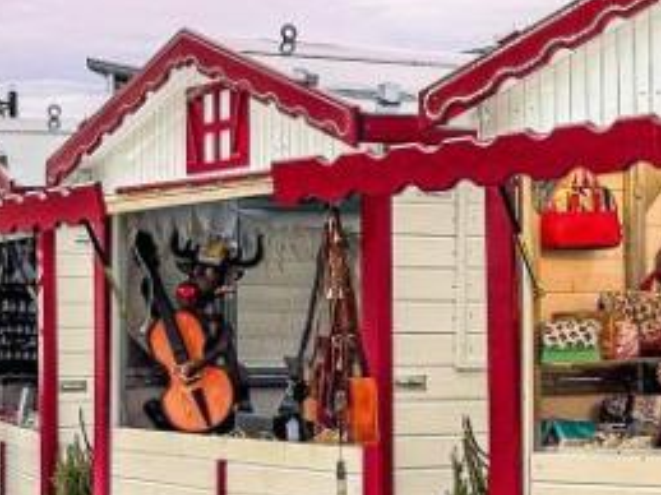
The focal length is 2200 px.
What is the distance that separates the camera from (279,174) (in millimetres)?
8411

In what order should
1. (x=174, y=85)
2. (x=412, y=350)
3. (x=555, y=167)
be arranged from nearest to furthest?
(x=555, y=167) → (x=412, y=350) → (x=174, y=85)

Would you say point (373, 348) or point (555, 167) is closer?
point (555, 167)

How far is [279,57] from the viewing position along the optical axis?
394 inches

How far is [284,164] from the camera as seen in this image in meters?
8.35

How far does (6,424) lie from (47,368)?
1.31 meters

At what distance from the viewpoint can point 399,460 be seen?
27.9 feet

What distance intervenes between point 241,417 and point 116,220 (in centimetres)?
145

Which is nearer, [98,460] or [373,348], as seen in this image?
[373,348]

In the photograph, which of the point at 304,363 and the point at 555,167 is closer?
the point at 555,167

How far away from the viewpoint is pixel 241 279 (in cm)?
992

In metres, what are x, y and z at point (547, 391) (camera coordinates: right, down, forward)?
(0.79, 0.53, 7.96)

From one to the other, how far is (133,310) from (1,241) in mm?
2414

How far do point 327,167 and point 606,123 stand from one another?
1.19 meters

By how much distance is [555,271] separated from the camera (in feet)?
27.0

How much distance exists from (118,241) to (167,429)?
1.00 m

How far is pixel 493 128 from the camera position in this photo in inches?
320

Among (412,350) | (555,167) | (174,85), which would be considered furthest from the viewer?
(174,85)

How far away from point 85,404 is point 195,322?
1179mm

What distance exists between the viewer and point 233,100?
9.59m

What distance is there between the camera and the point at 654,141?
21.3 feet

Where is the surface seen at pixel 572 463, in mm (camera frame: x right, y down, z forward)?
(844, 754, 7628)

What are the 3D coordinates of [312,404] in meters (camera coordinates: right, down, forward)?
(-0.07, 0.65, 9.17)
